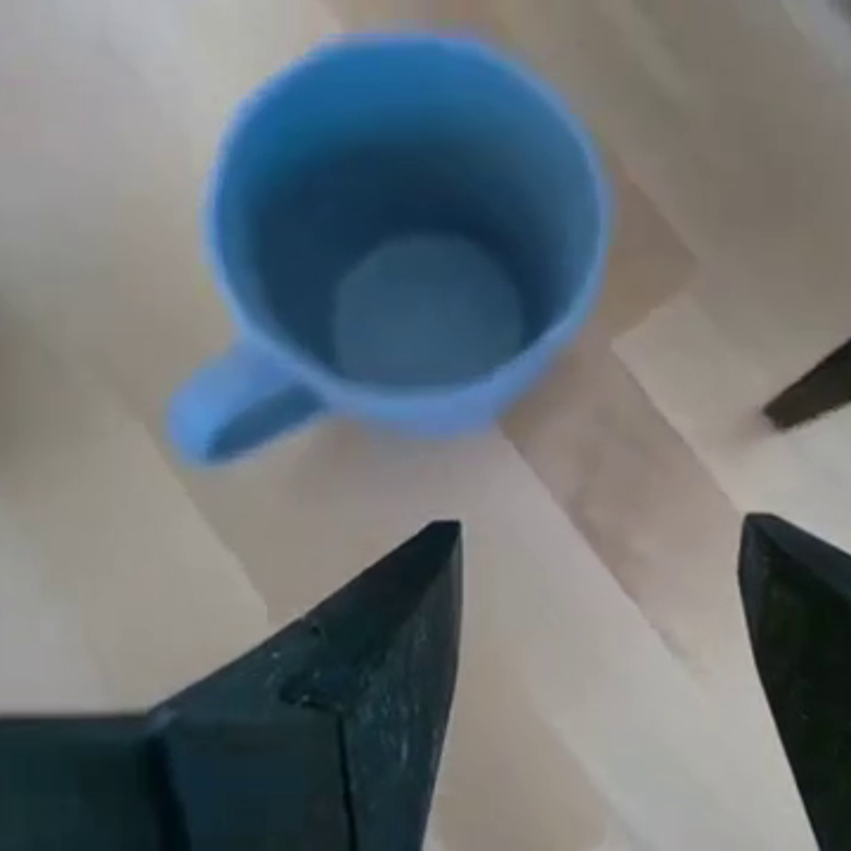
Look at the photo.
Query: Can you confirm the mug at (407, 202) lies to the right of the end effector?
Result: nope
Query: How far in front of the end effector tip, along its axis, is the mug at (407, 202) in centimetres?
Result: The mug at (407, 202) is 14.9cm ahead.
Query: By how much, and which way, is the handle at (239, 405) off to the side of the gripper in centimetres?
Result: Approximately 7.6cm left.
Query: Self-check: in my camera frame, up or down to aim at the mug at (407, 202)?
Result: Up, in its own frame.
